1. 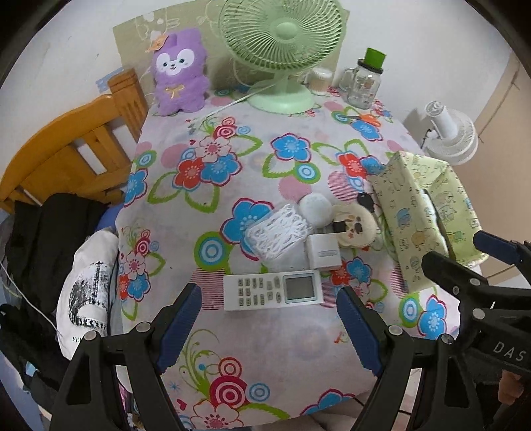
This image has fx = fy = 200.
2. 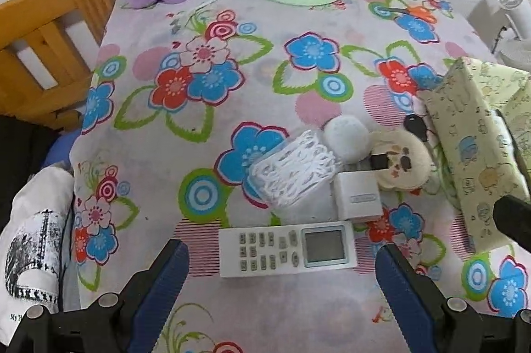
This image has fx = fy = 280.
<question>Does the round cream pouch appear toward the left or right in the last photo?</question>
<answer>Right.</answer>
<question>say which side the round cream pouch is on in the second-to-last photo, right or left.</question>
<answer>Right.</answer>
